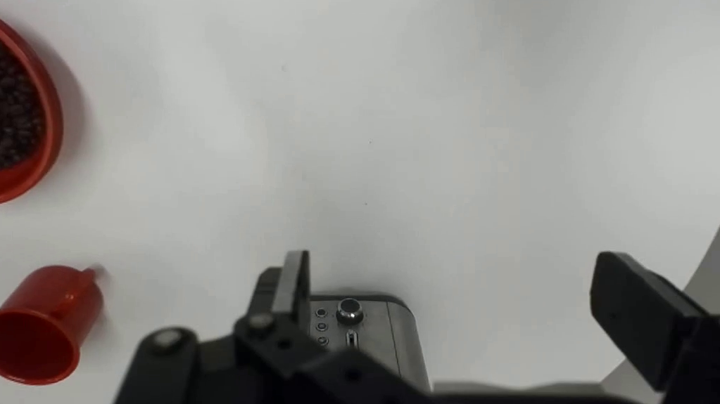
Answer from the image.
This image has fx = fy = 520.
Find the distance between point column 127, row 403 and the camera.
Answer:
0.089m
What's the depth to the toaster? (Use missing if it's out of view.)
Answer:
0.496m
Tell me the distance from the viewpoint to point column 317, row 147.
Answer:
0.478m
